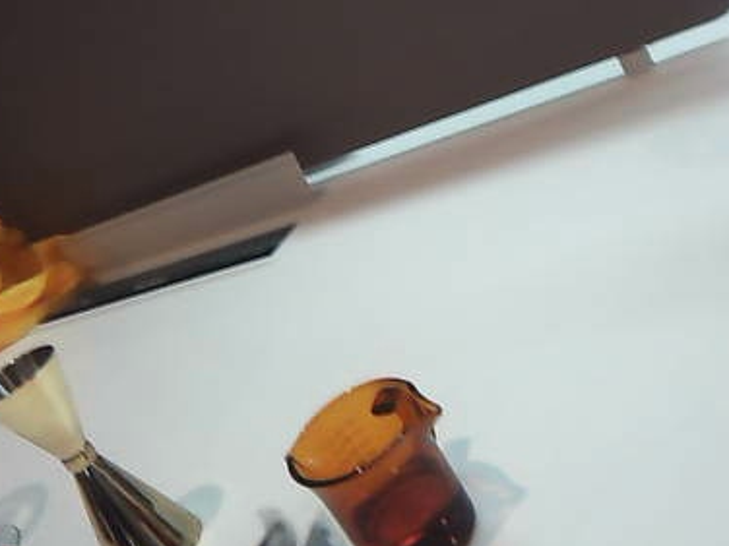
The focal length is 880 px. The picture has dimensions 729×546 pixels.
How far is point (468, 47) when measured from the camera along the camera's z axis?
71.4 cm

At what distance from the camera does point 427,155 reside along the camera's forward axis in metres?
0.790

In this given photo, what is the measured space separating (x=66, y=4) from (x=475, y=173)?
17.47 inches

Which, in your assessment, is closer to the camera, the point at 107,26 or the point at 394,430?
the point at 394,430

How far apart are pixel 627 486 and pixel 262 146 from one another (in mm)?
590

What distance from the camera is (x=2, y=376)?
44.1cm

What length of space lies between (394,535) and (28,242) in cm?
85.4

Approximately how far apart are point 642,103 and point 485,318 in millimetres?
243

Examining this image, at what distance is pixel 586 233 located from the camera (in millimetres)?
521

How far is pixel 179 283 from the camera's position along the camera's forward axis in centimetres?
85.2

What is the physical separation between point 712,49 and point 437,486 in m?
0.456

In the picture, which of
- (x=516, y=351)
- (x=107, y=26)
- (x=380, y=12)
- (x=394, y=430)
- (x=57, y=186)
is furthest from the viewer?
(x=57, y=186)

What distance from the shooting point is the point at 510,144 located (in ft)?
2.318

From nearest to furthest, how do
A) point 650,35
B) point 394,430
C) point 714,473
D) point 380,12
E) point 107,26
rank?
point 714,473 → point 394,430 → point 650,35 → point 380,12 → point 107,26

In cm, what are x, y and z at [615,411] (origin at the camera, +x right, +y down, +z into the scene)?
(10.7, 5.9, 38.2)

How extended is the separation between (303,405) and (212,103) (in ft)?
1.377

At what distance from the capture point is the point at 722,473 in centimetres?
32.5

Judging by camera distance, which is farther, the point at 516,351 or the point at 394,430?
the point at 516,351

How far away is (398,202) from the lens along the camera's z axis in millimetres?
729

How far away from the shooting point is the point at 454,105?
0.752 meters

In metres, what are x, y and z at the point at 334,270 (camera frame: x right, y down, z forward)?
(-0.023, -0.002, 0.678)

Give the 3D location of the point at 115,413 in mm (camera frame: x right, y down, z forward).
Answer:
(-183, 102, 666)

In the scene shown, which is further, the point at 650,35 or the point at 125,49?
the point at 125,49
